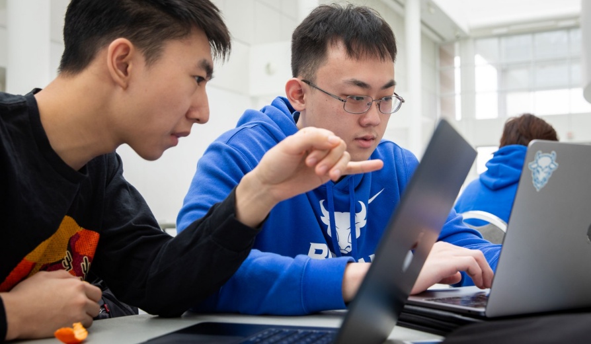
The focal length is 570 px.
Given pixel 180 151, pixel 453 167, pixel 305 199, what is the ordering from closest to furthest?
pixel 453 167
pixel 305 199
pixel 180 151

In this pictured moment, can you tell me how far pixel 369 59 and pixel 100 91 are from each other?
26.2 inches

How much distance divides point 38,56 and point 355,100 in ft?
7.85

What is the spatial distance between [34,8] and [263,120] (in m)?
2.25

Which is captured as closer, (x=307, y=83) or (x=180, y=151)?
(x=307, y=83)

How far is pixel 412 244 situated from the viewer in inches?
25.6

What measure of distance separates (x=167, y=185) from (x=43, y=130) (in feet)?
12.7

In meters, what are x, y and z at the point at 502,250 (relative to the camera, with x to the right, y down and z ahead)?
(0.27, 0.10, 0.74)

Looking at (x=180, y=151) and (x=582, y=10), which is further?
(x=180, y=151)

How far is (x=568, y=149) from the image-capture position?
0.77m

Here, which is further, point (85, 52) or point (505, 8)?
point (505, 8)

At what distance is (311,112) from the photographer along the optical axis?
1.45 metres

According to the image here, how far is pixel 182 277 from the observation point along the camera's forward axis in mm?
959

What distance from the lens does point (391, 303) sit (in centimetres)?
67

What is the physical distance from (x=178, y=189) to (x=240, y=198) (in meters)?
4.08

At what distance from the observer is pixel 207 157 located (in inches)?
50.2

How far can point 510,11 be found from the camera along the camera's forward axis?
11.5m

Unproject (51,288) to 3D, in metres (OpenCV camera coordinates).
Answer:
(-0.36, 0.17, 0.85)

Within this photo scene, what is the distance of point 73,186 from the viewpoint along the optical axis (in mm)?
939

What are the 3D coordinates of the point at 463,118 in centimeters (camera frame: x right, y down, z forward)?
(376, -120, 1280)

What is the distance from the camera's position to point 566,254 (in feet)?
2.71

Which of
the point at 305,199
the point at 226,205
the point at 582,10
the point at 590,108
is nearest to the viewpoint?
the point at 226,205

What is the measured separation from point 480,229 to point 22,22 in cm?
258
